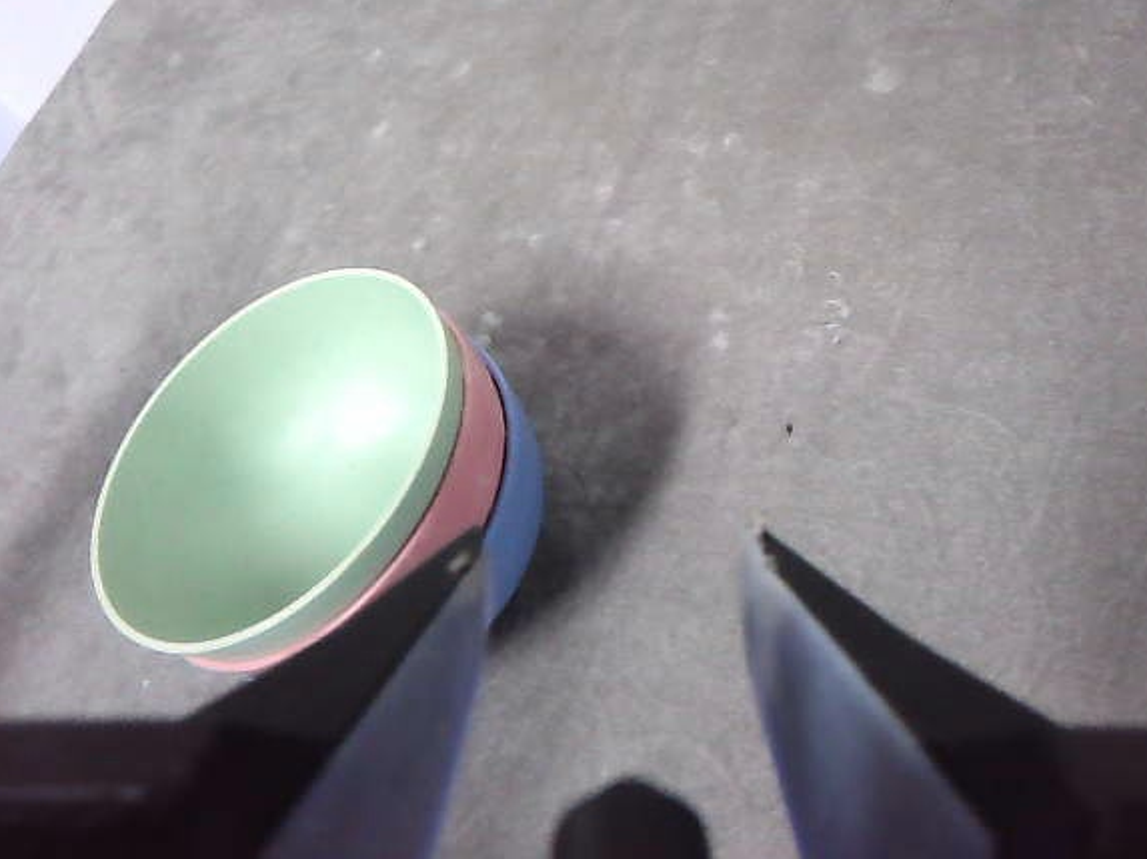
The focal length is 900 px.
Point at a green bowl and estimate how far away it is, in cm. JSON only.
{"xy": [283, 463], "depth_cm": 39.0}
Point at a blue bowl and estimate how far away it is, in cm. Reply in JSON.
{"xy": [513, 523], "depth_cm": 32.0}
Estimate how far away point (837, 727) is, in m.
0.094
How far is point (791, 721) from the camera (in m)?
0.108
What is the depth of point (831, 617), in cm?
10.1
